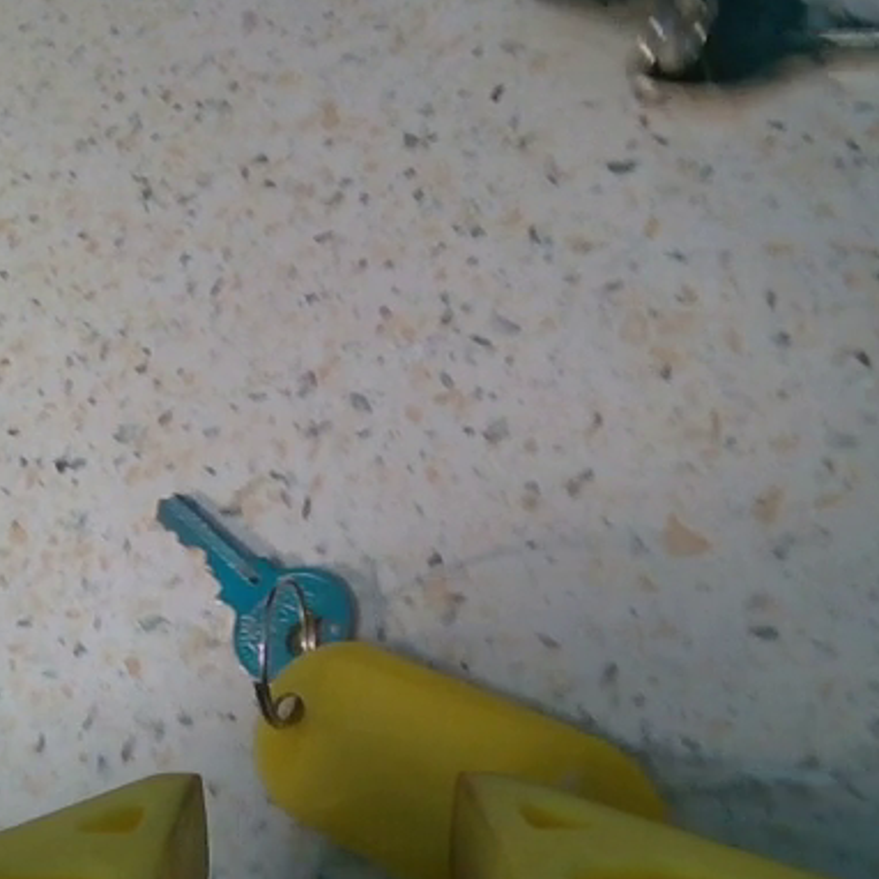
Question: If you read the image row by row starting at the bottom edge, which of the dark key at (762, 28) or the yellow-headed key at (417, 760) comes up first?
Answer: the yellow-headed key

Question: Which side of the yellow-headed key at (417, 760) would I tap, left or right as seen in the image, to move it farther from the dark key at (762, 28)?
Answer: right

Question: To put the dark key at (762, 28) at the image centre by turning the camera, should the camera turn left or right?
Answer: right

